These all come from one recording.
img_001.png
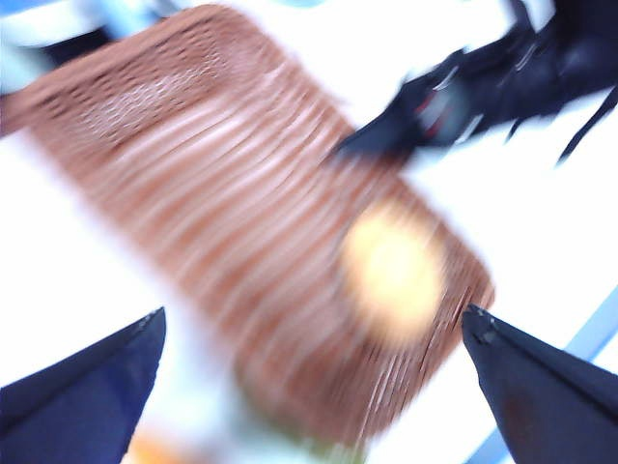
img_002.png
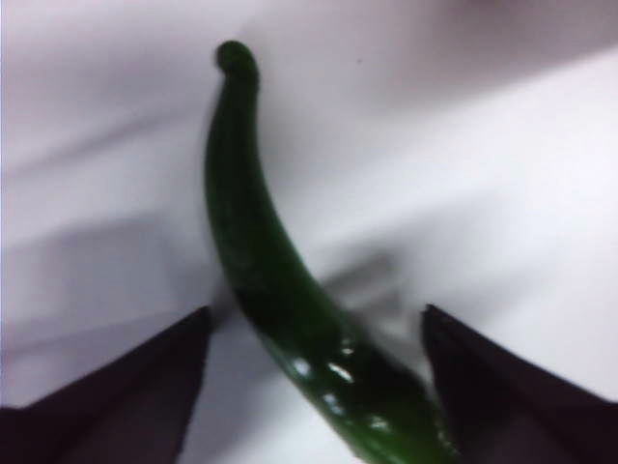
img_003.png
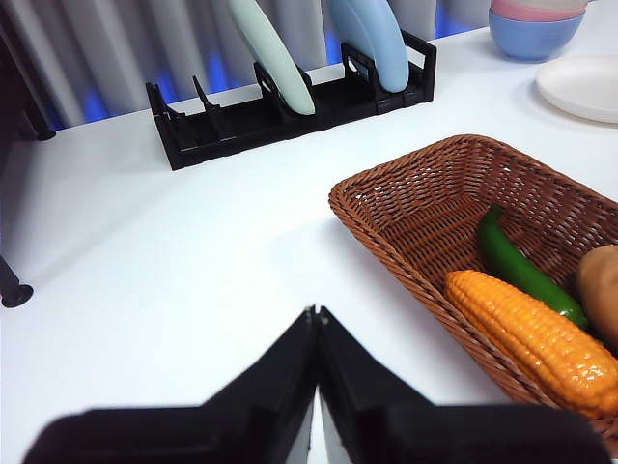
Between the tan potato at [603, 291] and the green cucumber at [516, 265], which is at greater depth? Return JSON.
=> {"estimate": "green cucumber"}
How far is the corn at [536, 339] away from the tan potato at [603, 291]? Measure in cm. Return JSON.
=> {"estimate_cm": 6.4}
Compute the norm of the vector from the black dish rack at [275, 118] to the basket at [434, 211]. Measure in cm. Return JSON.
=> {"estimate_cm": 28.4}
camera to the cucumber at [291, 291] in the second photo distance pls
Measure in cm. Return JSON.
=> {"estimate_cm": 11.9}
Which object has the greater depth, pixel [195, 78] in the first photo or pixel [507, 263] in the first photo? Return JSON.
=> {"estimate": "pixel [507, 263] in the first photo"}
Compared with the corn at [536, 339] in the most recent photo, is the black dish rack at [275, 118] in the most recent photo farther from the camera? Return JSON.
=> {"estimate": true}
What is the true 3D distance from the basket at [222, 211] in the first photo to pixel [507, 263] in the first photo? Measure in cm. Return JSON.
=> {"estimate_cm": 31.0}
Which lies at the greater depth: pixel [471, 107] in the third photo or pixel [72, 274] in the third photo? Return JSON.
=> {"estimate": "pixel [471, 107] in the third photo"}
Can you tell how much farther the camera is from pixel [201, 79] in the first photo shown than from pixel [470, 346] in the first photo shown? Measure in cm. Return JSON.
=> {"estimate_cm": 28.1}
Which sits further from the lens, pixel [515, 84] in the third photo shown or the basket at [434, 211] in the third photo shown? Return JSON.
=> {"estimate": "pixel [515, 84] in the third photo shown"}
